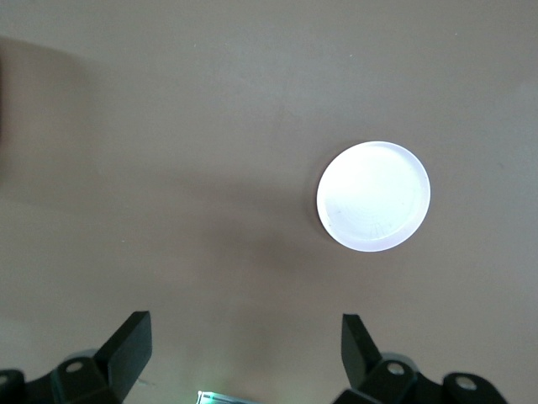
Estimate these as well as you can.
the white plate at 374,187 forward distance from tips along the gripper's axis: 38.6 centimeters.
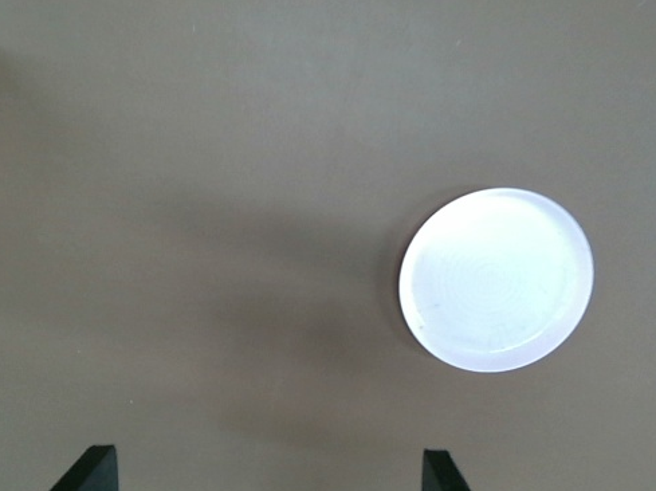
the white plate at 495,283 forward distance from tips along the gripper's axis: 35.7 centimeters.
